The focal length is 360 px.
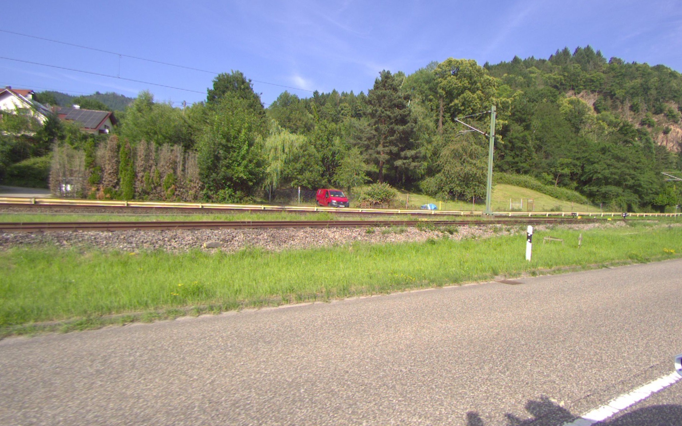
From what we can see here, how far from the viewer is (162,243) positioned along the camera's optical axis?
901cm

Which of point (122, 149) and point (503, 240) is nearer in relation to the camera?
point (503, 240)

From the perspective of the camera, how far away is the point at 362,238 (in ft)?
39.6

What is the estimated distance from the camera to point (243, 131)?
26977 mm

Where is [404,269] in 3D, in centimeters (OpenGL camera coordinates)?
(139, -120, -787)

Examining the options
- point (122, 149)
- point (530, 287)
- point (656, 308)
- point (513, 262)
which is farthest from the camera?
point (122, 149)

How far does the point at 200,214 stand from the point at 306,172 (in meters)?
24.4

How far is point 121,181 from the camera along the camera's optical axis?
75.8 feet

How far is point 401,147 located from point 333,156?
467 inches

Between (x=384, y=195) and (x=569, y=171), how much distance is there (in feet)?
205

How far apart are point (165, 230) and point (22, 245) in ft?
9.50

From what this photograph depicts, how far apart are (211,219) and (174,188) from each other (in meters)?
14.3

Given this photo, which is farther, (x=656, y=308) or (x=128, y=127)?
(x=128, y=127)

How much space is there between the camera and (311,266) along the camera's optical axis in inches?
327

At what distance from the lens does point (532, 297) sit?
668 centimetres

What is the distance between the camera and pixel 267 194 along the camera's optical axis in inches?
1631

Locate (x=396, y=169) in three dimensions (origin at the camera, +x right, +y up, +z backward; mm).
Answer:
(9510, 7127, -61462)

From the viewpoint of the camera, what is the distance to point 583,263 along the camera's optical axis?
36.4 ft

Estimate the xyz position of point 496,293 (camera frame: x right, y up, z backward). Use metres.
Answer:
(3.02, -1.50, -6.94)

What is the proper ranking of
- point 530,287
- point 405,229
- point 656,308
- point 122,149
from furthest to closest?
point 122,149, point 405,229, point 530,287, point 656,308

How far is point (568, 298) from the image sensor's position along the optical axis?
21.4 ft

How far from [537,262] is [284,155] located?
105ft

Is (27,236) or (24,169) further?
(24,169)
